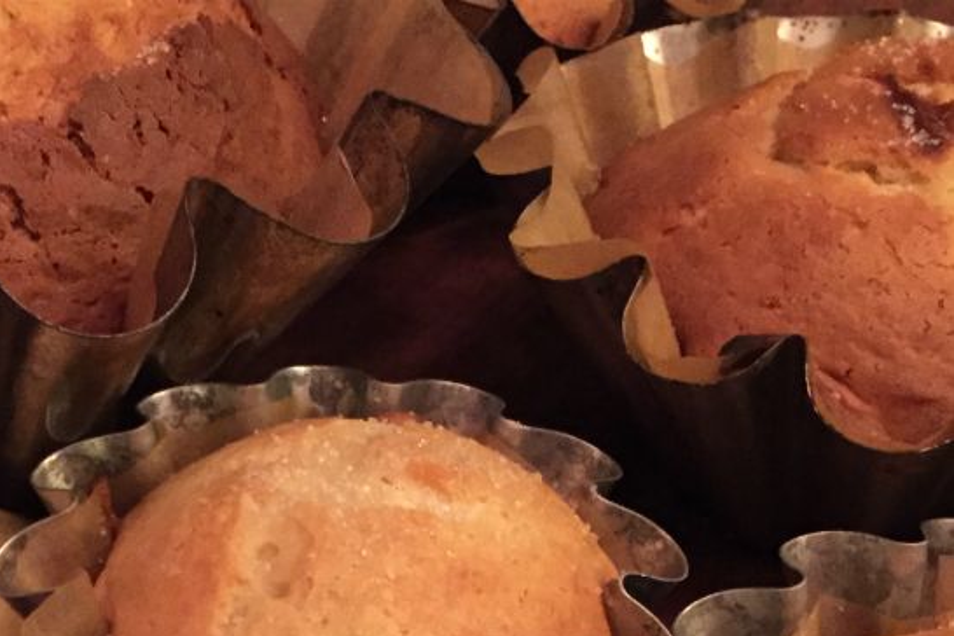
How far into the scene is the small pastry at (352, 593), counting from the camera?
About 33.6 cm.

